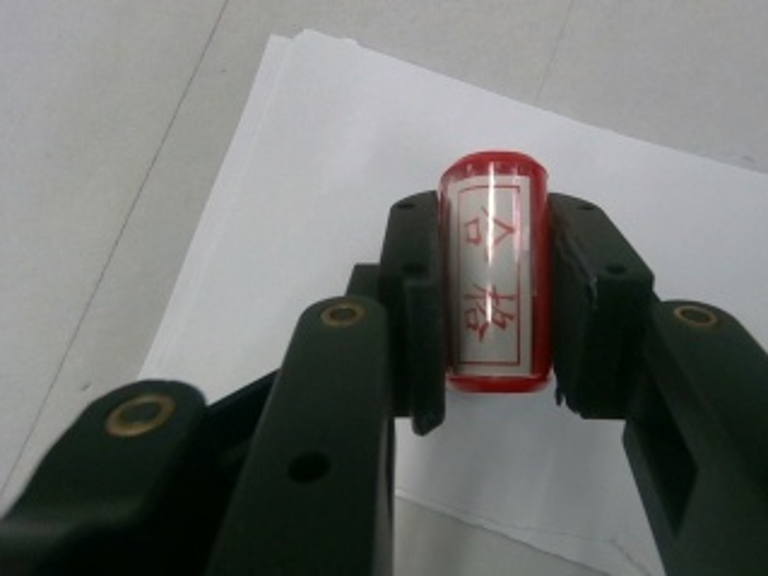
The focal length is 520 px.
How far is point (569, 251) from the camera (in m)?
0.094
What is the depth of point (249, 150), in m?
0.139
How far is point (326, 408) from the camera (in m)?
0.061
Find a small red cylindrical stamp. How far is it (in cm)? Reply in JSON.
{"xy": [494, 242], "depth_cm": 10.2}
